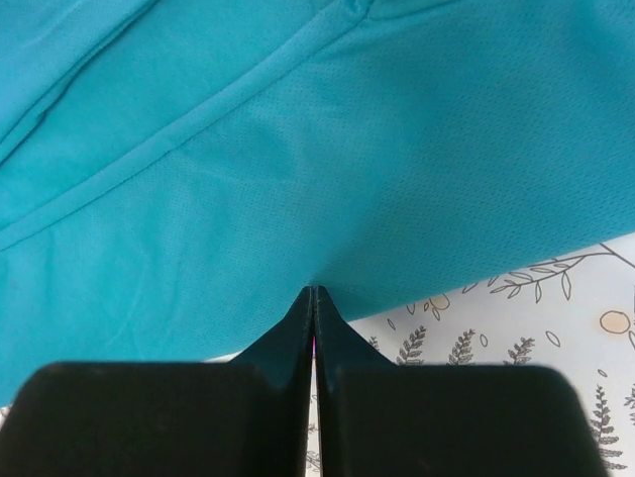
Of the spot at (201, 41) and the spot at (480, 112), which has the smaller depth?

The spot at (480, 112)

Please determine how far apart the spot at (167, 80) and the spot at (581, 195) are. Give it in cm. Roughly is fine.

15 centimeters

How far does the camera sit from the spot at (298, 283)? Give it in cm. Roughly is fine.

16 centimeters

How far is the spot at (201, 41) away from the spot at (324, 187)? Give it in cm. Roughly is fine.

7 centimeters

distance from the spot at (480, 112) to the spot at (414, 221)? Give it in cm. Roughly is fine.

4 centimeters

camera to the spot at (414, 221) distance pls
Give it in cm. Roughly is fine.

14 centimeters

